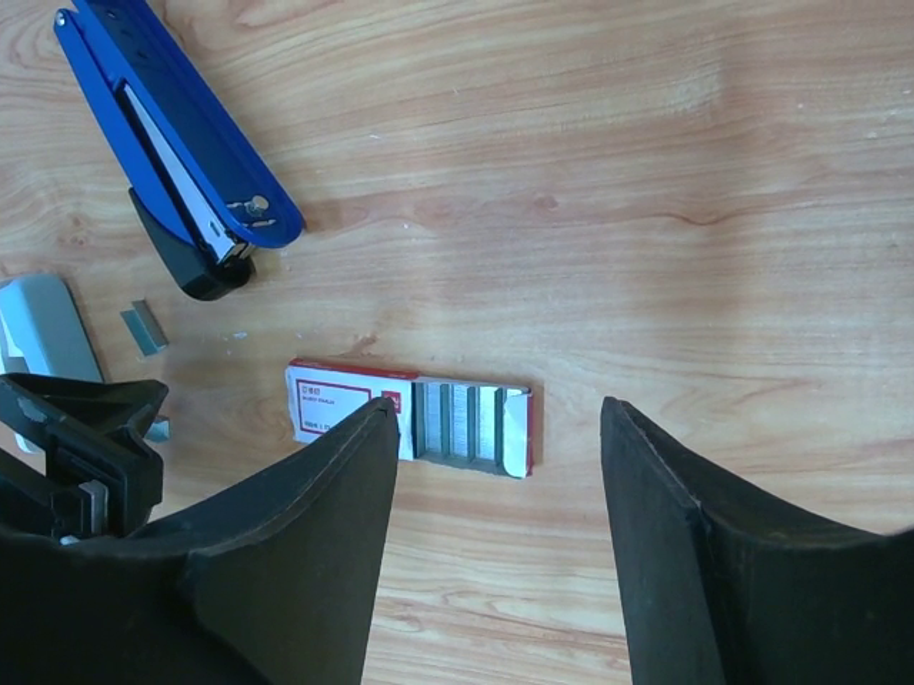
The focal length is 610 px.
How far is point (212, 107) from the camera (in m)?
0.281
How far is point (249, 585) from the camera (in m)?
0.064
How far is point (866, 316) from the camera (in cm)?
21.0
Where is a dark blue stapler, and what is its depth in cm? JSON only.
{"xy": [216, 207], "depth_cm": 25.8}
